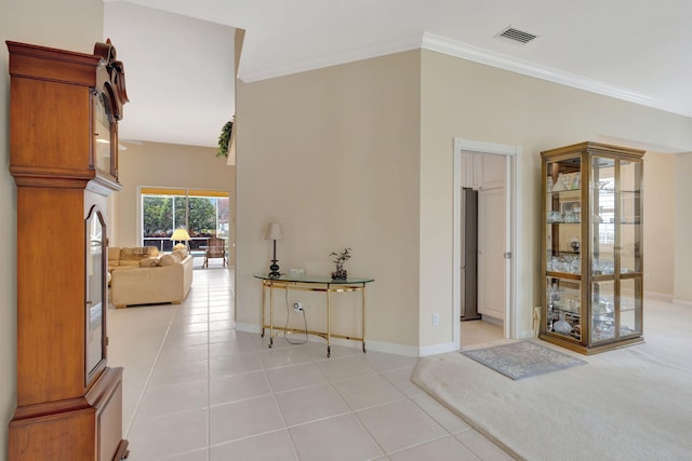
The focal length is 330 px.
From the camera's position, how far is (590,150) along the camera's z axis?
352 cm

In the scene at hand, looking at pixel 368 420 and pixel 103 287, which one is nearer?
pixel 103 287

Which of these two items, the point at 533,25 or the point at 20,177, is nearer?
the point at 20,177

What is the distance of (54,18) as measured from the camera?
181 cm

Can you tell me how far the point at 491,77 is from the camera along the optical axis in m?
3.74

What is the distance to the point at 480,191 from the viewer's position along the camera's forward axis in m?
4.76

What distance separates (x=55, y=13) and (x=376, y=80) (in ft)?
8.69

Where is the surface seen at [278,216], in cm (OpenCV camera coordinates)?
(-82, -17, 400)

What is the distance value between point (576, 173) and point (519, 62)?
1.44 m

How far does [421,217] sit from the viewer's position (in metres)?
3.40

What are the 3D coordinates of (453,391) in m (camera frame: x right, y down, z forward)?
(0.87, 1.30, 2.65)

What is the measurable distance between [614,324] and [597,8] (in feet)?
10.6

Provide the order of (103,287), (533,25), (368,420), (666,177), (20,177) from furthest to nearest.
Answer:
(666,177), (533,25), (368,420), (103,287), (20,177)

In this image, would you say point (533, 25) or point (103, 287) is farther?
point (533, 25)

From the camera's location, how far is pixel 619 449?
1.95m

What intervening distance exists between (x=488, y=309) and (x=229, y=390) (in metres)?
3.52

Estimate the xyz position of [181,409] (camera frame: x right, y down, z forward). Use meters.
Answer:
(-1.21, 1.31, 2.40)

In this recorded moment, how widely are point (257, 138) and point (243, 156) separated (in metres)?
0.28

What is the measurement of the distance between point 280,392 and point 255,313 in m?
1.63

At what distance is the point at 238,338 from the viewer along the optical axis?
155 inches

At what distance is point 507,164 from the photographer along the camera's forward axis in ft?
12.9

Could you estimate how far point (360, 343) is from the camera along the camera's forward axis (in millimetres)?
3619

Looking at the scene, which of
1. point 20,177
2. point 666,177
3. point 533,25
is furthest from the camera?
point 666,177
